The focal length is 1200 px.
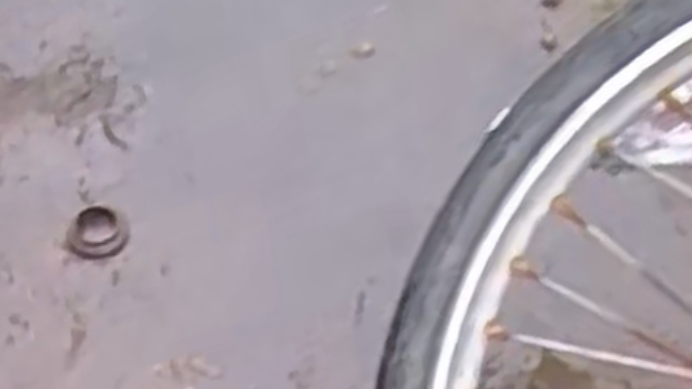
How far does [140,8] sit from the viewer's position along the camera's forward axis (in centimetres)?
90.7

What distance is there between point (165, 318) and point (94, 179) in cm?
11.9

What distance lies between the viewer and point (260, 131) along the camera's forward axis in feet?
2.71

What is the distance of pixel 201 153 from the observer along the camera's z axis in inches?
31.84

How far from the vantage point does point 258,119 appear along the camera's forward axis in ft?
2.74

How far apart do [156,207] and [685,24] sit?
35.7 cm

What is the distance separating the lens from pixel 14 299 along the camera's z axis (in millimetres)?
757

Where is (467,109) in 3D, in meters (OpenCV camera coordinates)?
(0.085, -0.060, 0.851)

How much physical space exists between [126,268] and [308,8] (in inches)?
10.53

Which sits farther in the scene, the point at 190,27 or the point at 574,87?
the point at 190,27

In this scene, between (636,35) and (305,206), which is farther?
(305,206)

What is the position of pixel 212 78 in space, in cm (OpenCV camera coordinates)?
(-9.7, -8.4, 86.3)

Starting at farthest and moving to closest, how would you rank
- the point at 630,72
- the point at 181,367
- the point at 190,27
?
the point at 190,27 > the point at 181,367 > the point at 630,72

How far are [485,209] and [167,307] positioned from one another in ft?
0.78

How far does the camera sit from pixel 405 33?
2.954 feet

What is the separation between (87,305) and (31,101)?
0.17 metres

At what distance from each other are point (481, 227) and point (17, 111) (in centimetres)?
38.3

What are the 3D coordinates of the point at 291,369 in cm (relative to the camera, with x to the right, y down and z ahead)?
(-3.3, 10.5, 72.5)

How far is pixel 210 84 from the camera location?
0.86 meters

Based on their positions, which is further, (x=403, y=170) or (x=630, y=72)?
(x=403, y=170)

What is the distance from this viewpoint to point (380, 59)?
0.88 meters

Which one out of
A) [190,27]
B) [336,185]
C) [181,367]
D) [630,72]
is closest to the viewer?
[630,72]

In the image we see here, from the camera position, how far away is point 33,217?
781mm
